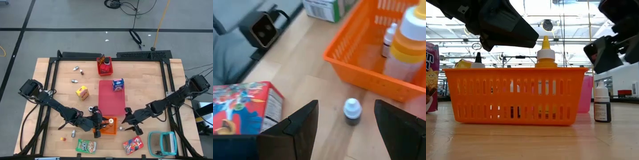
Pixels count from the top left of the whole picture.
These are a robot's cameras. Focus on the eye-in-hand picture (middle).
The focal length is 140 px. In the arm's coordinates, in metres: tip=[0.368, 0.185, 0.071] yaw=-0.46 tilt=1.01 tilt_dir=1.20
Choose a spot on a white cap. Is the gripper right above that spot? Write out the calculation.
White cap: pixel (351, 111)
Going straight down, the gripper lands at: (350, 133)
Offset right in the image ≈ 0.004 m
Offset up in the image ≈ 0.008 m
Image right, in the arm's axes = (cos(yaw), sin(yaw)) = (cos(-0.46), sin(-0.46)) = (0.896, -0.444)
Image up, in the arm's axes = (-sin(yaw), cos(yaw)) = (0.444, 0.896)
Move = offset right * image right + offset up * image up = 0.004 * (0.896, -0.444) + 0.008 * (0.444, 0.896) = (0.007, 0.005) m
Target = tip + move = (0.368, 0.185) + (0.007, 0.005) = (0.375, 0.190) m
Length of the move = sqrt(0.007^2 + 0.005^2) = 0.009 m
Lined up (within 0.02 m)? 0.009 < 0.02, so yes
